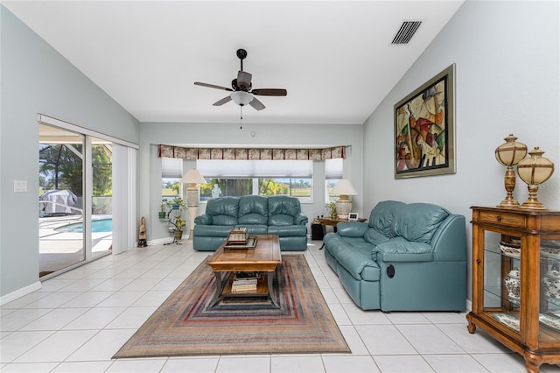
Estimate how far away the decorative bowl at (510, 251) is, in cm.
180.7
